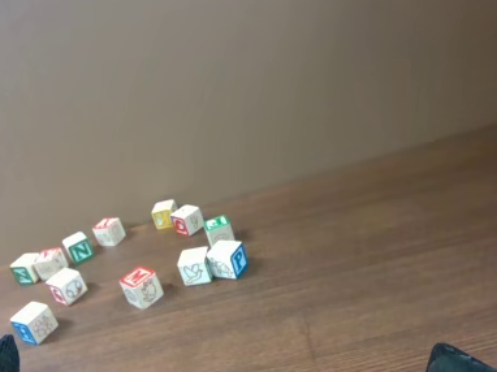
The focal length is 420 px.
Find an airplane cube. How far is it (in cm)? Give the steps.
Pixel: (34, 321)
Endpoints: (20, 336), (49, 308)
Size in the image = sqrt((49 - 20)^2 + (336 - 308)^2) = 40 px
Physical size: about 4.1 cm
Depth = focal length * physical size / size in the image = 420 * 4.1 / 40 = 43.0 cm
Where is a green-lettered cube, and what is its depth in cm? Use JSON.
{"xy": [77, 246], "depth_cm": 57.6}
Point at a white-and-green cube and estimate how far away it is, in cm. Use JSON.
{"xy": [219, 226], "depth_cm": 50.1}
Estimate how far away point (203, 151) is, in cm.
61.0
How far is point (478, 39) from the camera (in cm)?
57.2
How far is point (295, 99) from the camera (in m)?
0.589
